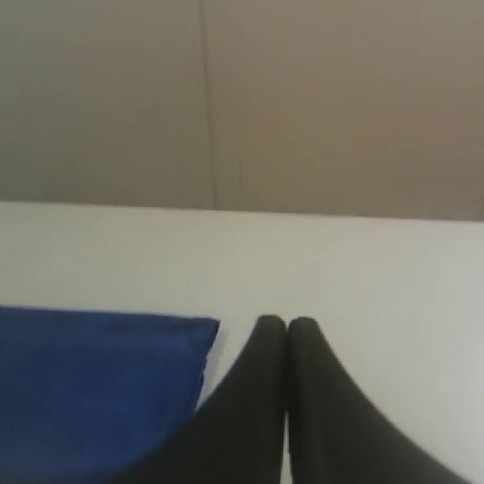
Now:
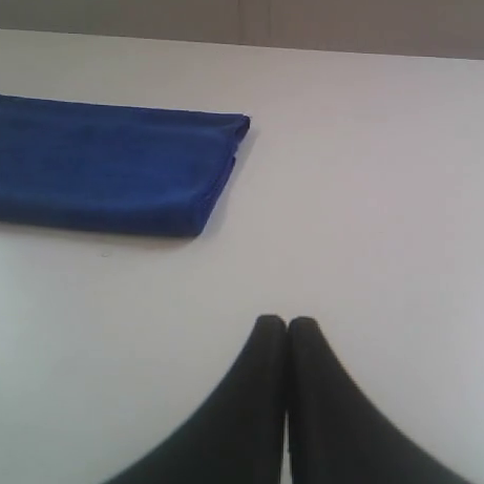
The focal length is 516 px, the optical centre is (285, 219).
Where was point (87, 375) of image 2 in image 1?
out of view
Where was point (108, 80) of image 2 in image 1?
[78, 269]
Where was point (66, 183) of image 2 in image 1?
[27, 426]
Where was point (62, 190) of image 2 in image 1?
[22, 439]
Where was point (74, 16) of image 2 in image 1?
[47, 179]
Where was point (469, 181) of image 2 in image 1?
[439, 394]
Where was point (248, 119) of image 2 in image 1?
[217, 323]
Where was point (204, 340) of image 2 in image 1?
out of view
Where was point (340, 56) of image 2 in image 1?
[307, 227]
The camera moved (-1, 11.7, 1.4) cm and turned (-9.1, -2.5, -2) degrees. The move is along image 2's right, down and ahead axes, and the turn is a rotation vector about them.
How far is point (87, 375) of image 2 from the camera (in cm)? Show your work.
Same point in image 1: out of view, so can't triangulate
Estimated depth ~ 28.8 cm
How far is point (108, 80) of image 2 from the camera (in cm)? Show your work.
Same point in image 1: (78, 269)
Lens distortion: small
With the camera's turn undone = (78, 269) rotated by (9.1, 2.5, 2) degrees = (104, 180)
Parallax in y = 180 - 80 = 100 px
Pixels from centre = 180 - 219 = -39 px
Depth = (focal length * move down - pixels from centre * move ahead) / parallax = (516 * 11.7 - (-39) * 1.4) / 100 = (6037.2 - (-54.6)) / 100 = 6091.8 / 100 = 60.9 cm
